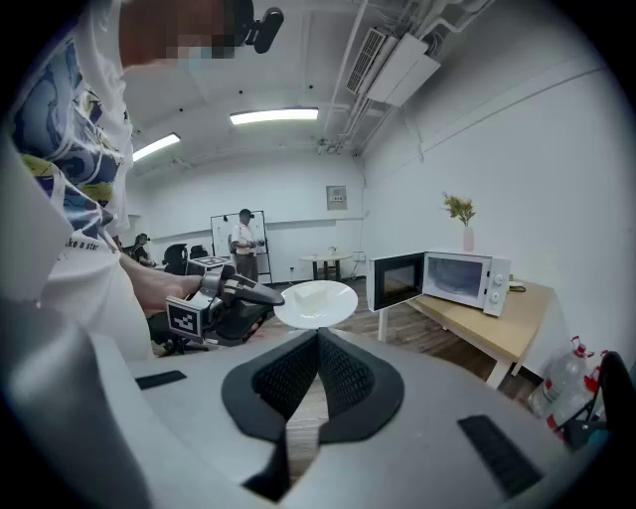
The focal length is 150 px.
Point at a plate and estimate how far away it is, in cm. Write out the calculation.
Location: (316, 302)
Endpoints: (283, 305), (357, 305)
Apparent size = 357 - 283 = 74 px
Real size: about 12.9 cm
Distance = focal length * real size / apparent size = 150 * 12.9 / 74 = 26.1 cm
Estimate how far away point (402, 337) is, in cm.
131.4
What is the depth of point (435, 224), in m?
1.518
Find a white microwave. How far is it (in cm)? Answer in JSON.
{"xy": [456, 278], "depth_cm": 71.5}
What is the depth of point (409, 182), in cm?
183.5
